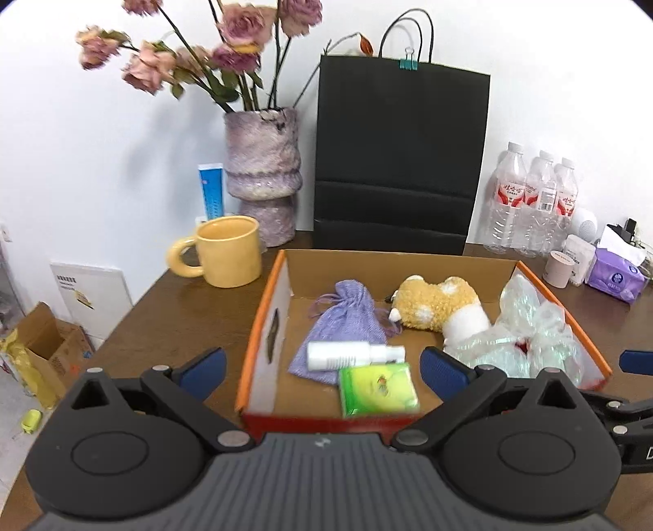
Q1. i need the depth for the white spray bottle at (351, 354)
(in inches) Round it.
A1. 11 in.

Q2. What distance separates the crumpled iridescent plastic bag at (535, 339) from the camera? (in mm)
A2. 234 mm.

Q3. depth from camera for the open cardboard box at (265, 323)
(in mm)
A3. 266 mm.

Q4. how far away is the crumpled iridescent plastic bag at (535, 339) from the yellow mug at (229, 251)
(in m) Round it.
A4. 0.38 m.

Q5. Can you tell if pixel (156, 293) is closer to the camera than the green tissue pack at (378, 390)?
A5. Nope.

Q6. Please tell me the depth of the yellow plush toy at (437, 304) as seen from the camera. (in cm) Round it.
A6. 32 cm.

